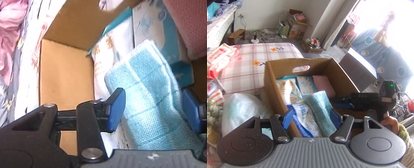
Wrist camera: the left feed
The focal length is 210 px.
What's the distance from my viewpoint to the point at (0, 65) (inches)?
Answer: approximately 43.1in
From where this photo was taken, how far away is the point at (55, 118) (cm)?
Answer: approximately 9.0cm
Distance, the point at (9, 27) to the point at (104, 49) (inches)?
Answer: approximately 40.4in
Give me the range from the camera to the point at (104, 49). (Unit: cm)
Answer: approximately 28.4cm
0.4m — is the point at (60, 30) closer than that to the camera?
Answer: yes
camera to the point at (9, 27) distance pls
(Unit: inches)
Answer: approximately 43.4in
